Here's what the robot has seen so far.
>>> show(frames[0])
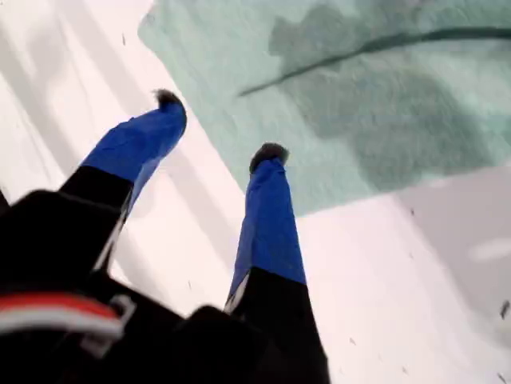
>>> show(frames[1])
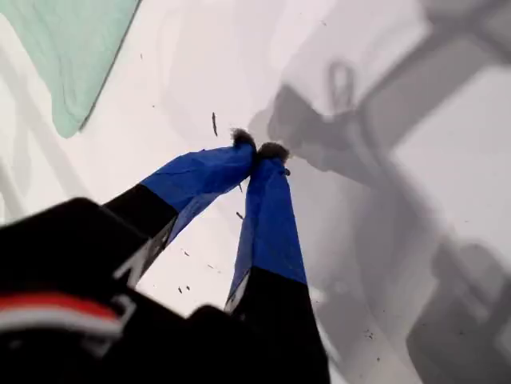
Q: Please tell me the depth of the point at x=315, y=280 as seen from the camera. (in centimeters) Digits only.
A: 18.4
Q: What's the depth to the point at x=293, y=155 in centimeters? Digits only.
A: 17.1
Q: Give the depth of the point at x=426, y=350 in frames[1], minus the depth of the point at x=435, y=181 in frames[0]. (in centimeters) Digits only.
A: -7.0
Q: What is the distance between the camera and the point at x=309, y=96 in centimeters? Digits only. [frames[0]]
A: 25.3
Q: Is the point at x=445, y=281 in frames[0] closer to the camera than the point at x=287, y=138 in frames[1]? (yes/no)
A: No
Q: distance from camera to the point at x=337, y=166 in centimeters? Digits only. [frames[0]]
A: 25.8
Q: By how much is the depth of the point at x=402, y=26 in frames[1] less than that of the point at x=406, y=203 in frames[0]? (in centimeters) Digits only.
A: 11.1
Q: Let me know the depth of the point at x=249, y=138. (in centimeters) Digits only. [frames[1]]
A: 18.5
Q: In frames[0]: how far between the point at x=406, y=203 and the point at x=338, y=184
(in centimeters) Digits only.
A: 4.4
